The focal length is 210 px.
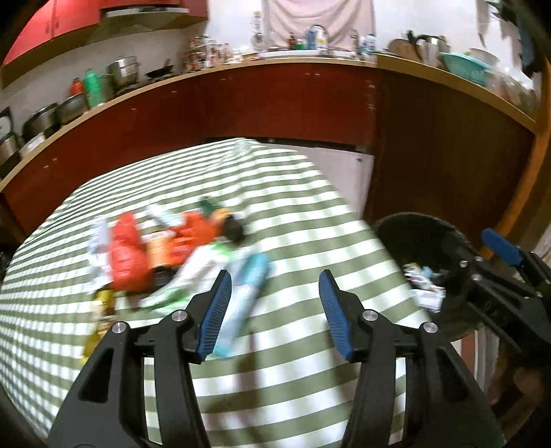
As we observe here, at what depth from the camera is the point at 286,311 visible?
0.500 feet

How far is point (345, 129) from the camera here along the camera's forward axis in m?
1.528

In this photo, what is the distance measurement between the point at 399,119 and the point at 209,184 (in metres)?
0.492

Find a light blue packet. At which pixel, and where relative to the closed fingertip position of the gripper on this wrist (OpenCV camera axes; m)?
(245, 289), offset (-0.024, 0.016, 0.025)

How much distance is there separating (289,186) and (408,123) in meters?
0.424

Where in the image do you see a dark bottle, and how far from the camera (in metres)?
(234, 227), 0.206 metres

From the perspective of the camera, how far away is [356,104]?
1.351 meters

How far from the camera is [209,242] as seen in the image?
0.190 m

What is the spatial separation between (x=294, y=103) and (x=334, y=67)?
448 millimetres

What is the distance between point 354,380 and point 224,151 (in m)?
0.444

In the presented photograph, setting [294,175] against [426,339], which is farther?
[294,175]

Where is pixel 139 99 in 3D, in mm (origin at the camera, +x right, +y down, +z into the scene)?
(-960, -870, 1070)

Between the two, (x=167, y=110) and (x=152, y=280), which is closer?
(x=152, y=280)

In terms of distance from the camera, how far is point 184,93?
4.780 ft

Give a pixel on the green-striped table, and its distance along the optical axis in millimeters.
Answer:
(293, 214), 230 millimeters

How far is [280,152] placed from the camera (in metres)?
0.348

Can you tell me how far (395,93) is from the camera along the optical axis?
1.304 ft

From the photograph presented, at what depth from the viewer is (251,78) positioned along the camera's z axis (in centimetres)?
142.6

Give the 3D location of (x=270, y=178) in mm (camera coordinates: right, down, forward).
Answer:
(-8, -62, 289)

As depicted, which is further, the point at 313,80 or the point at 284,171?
the point at 313,80
